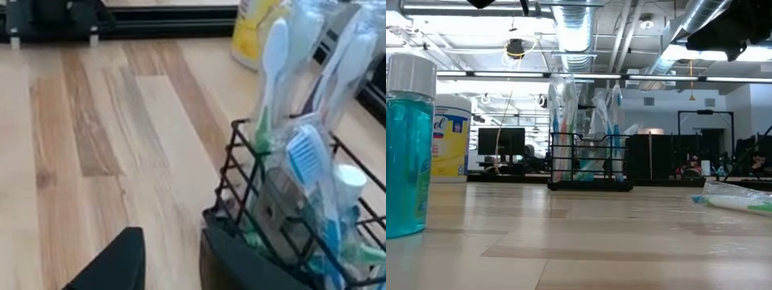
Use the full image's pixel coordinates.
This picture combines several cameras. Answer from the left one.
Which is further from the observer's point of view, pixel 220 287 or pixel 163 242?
pixel 163 242

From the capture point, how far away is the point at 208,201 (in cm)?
44.2

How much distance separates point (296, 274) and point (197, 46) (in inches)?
17.51

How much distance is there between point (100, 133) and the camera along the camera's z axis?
497mm

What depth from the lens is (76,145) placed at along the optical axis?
0.478 metres

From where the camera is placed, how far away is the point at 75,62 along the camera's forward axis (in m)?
0.614

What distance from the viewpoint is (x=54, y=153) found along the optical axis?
18.17 inches

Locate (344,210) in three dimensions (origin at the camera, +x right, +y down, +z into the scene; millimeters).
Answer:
(82, 36, 274)

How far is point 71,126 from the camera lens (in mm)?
501

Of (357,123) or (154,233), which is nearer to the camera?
(154,233)

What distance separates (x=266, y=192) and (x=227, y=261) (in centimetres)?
24.8

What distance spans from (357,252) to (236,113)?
0.992 ft

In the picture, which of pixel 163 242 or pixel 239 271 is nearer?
pixel 239 271

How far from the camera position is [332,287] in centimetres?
29.3

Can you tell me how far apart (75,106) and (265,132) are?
10.83 inches

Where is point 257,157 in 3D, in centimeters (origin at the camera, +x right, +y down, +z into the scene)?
(4.4, 0.9, 33.6)

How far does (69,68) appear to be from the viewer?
0.598 m

